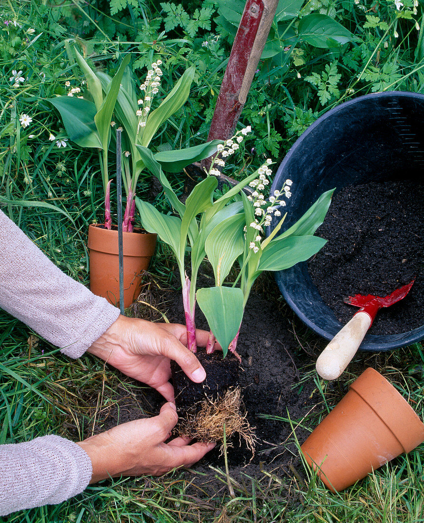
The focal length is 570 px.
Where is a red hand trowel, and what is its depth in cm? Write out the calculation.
Position in the image: (354, 332)
Endpoints: (319, 375), (412, 280)
Apparent size = sqrt((412 - 319)^2 + (375 - 280)^2) = 133 px
True size ≈ 19.0 cm
Distance from the camera = focal length * true size / apparent size = 570 * 19.0 / 133 = 81.4 cm
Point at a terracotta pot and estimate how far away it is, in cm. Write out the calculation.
Position in the image: (110, 262)
Endpoints: (110, 301), (124, 232)
Apparent size = sqrt((124 - 110)^2 + (301 - 232)^2) = 70 px
True size ≈ 12.0 cm
Distance from the camera = focal length * true size / apparent size = 570 * 12.0 / 70 = 97.7 cm
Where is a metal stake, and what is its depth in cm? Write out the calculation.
Position in the image: (119, 218)
Endpoints: (119, 127), (122, 314)
Apparent size = sqrt((122 - 119)^2 + (314 - 127)^2) = 187 px
True size ≈ 28.9 cm
Distance from the camera = focal length * true size / apparent size = 570 * 28.9 / 187 = 88.1 cm
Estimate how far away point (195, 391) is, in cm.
87.0
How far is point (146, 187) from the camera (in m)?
1.07
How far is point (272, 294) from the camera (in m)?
1.03
